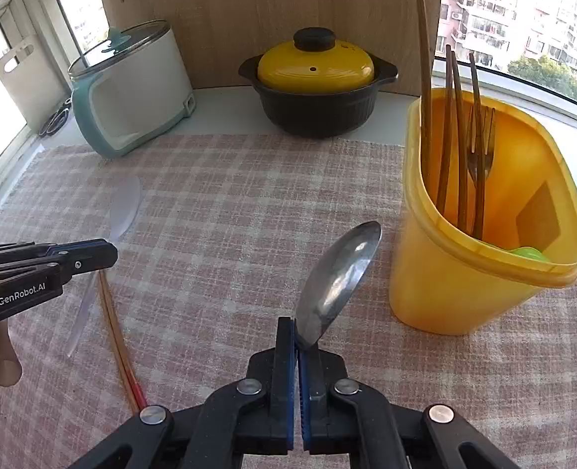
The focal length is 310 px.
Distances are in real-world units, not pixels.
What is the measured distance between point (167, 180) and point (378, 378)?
321mm

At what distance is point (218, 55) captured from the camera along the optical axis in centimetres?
43.7

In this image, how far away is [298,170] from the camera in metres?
0.342

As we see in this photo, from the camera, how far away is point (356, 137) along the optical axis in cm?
36.8

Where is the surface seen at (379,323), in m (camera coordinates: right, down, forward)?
(0.075, 0.073, 0.239)

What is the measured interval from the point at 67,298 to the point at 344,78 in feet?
1.308

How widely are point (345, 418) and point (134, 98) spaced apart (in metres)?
0.428

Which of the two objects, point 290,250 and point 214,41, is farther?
point 214,41

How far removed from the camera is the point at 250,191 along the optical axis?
0.332 m

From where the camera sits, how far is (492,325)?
22.1 cm

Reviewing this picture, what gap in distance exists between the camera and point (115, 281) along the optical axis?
11.25 inches

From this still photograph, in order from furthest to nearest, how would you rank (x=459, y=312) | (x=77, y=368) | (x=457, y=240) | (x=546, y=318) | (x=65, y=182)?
(x=65, y=182) → (x=77, y=368) → (x=546, y=318) → (x=459, y=312) → (x=457, y=240)

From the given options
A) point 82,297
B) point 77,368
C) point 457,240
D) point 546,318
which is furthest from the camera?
point 82,297

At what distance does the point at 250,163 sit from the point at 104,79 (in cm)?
22.7

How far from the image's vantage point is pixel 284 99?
1.040 ft

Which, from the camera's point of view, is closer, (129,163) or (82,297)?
(82,297)

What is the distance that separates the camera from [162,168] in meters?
0.373

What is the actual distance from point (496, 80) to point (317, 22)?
351 millimetres

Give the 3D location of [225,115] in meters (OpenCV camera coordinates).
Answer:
(-0.093, -0.178, 0.428)

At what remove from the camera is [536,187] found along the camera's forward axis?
0.564ft

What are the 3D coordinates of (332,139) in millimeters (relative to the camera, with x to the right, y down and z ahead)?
(55, -119, 367)

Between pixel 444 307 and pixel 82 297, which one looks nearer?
pixel 444 307

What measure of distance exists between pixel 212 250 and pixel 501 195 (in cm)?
27.4
